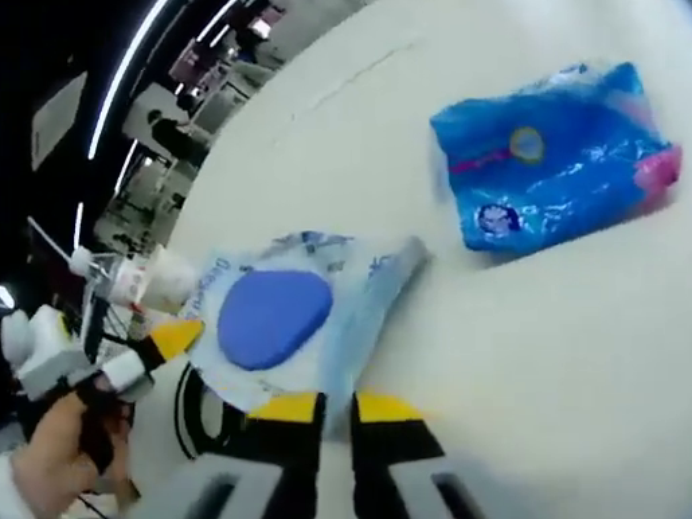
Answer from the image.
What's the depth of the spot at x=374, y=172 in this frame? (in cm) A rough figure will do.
20 cm
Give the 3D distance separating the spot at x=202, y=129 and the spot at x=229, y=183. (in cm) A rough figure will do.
264 cm
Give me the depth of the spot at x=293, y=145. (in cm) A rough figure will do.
34 cm
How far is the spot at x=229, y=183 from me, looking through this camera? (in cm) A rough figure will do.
47 cm
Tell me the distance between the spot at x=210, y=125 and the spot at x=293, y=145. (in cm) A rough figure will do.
280 cm
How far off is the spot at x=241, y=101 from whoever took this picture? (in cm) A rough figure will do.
280 cm
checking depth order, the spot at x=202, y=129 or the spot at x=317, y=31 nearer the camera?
the spot at x=317, y=31
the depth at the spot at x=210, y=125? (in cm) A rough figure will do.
245 cm
